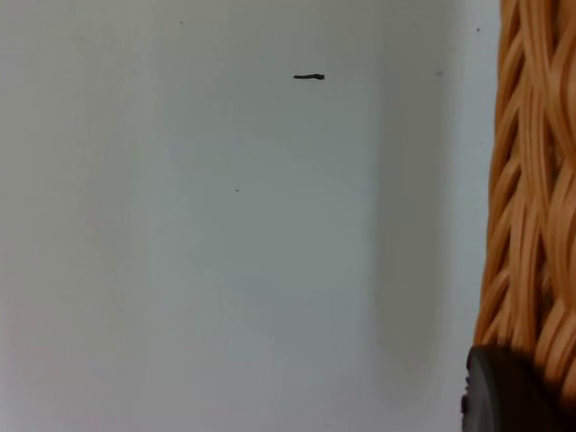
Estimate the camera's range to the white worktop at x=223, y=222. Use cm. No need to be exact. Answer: 26 centimeters
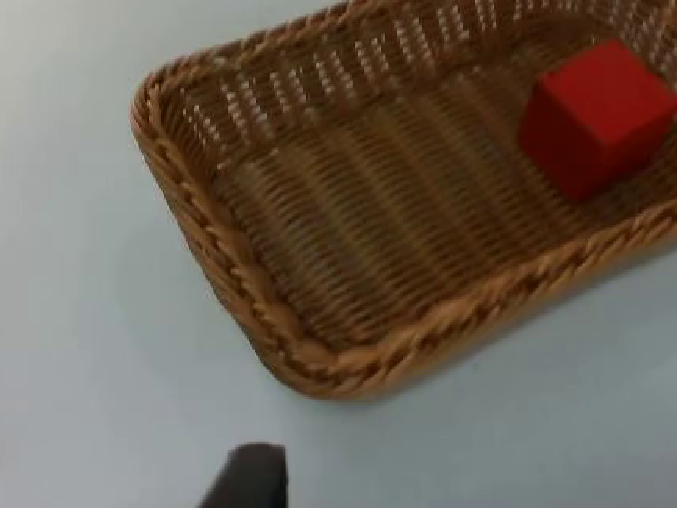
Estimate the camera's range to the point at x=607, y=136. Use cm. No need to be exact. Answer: 44 centimeters
